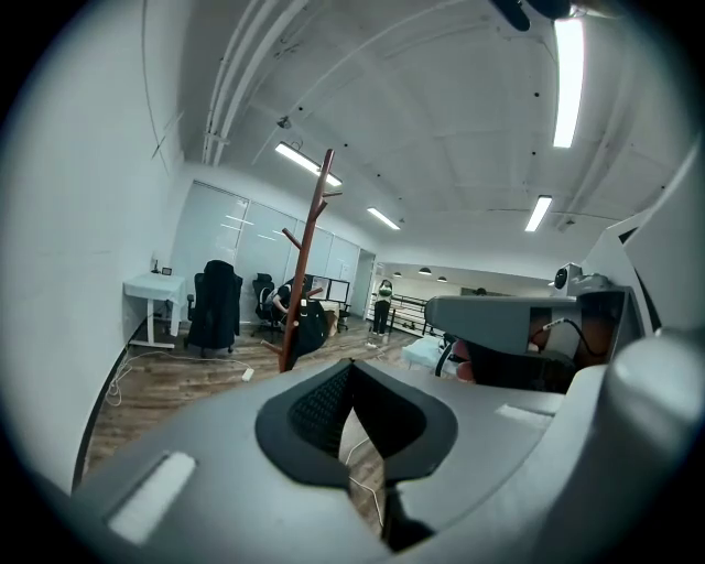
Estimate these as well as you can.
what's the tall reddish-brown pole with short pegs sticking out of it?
a coat stand
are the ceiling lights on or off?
on
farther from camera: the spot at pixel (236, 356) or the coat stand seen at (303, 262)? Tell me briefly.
The farther one is the spot at pixel (236, 356).
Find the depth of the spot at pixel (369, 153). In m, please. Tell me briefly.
Roughly 2.81 m from the viewpoint.
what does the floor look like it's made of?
It looks like wood planks, or a wood-look laminate.
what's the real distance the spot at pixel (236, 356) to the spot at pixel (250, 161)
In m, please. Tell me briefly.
It comes to 3.31 m.
